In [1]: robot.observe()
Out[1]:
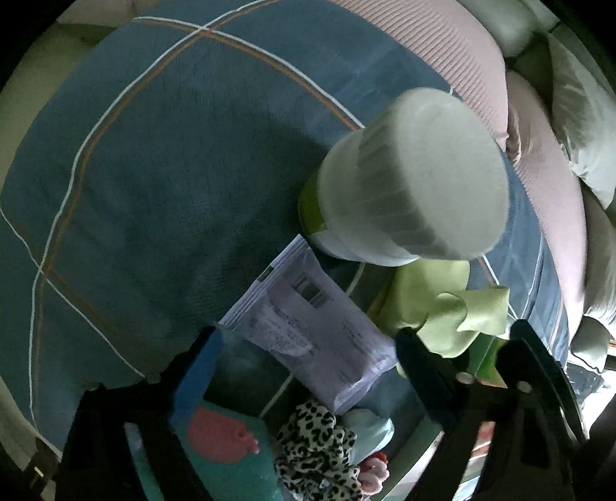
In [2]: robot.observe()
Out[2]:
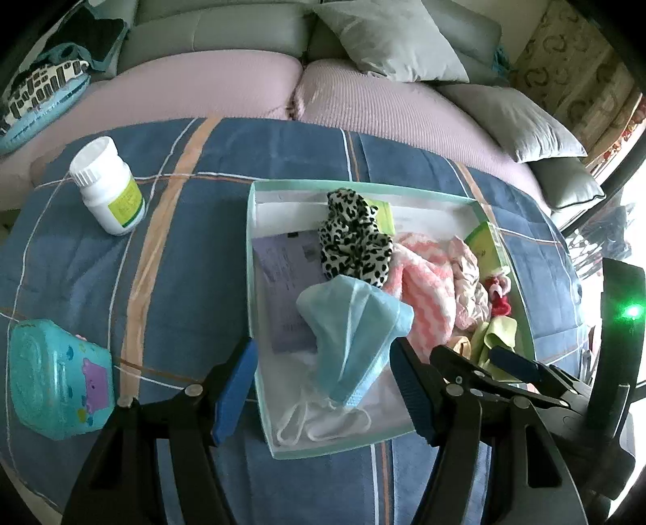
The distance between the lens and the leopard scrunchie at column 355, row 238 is 19 centimeters.
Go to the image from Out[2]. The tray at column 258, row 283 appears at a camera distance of 20 centimeters.
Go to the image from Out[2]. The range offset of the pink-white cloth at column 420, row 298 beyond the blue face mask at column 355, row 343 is 5 centimeters.
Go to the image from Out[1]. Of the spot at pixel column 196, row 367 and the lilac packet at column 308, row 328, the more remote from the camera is the lilac packet at column 308, row 328.
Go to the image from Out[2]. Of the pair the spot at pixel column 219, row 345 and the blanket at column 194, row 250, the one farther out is the blanket at column 194, row 250.
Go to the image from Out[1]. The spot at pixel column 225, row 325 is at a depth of 12 centimeters.
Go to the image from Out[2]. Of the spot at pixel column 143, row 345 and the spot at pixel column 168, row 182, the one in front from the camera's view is the spot at pixel column 143, row 345.
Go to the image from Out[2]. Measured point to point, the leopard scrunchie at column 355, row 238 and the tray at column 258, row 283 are 9 centimeters apart.
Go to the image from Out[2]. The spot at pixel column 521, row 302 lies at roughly 22 centimeters from the camera.
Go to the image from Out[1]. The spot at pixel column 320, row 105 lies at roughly 12 centimeters from the camera.
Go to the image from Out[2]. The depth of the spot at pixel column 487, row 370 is 19 centimeters.
